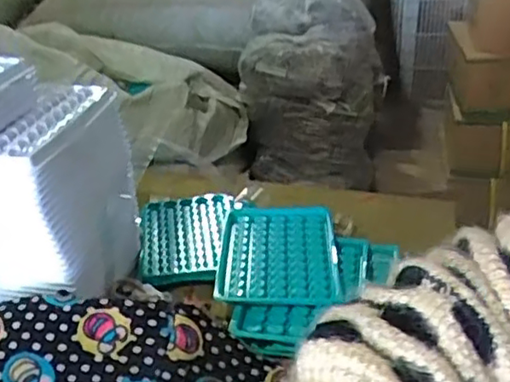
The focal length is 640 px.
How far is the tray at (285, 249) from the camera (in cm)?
53.3
